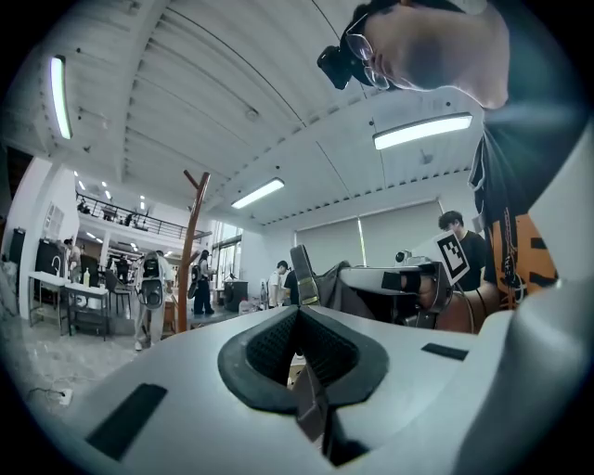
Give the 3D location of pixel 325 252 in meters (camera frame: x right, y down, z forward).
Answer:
(0.665, 0.420, 3.349)

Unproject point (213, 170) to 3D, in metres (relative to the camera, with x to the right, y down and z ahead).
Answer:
(-1.426, -1.101, 2.020)

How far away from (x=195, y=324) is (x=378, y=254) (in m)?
4.04

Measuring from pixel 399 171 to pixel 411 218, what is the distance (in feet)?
3.44

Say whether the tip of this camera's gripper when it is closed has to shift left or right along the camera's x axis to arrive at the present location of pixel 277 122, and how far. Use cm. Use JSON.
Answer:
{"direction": "left", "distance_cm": 24.0}

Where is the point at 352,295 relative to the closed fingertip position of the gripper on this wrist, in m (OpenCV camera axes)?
(0.058, 0.019, 0.045)

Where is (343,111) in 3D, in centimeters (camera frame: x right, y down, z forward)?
(49.8, -134.6, 118.5)

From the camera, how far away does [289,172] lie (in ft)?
7.22

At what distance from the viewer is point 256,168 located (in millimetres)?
2036

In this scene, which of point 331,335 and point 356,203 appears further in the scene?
point 356,203

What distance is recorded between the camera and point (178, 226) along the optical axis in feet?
14.92

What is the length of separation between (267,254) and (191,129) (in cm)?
346.4

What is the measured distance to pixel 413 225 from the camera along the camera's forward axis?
2388 mm

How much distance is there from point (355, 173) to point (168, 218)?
6050mm

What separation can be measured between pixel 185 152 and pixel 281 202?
211.1 cm

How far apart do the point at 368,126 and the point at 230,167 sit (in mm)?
2060

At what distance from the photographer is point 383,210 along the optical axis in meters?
2.63

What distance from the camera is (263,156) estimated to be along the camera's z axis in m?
1.81

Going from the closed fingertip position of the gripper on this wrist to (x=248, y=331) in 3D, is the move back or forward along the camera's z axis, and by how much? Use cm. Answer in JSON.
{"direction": "back", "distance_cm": 4.3}

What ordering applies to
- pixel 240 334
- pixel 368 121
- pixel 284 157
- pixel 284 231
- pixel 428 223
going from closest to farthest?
pixel 240 334 < pixel 368 121 < pixel 284 157 < pixel 428 223 < pixel 284 231

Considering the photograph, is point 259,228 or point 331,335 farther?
point 259,228

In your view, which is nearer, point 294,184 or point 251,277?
point 294,184

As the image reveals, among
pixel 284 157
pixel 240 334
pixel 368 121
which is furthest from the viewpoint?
pixel 284 157

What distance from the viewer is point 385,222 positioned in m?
2.71

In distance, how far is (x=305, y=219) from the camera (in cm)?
361.1

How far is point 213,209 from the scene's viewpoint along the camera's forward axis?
3.13 metres

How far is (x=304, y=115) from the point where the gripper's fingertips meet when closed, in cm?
182.5
